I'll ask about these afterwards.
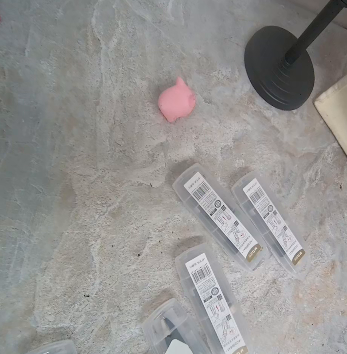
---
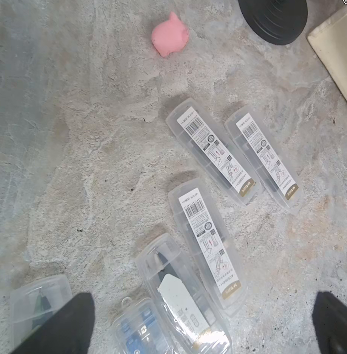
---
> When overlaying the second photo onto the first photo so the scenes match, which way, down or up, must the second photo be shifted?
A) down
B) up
A
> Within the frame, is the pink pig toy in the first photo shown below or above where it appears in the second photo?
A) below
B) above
A
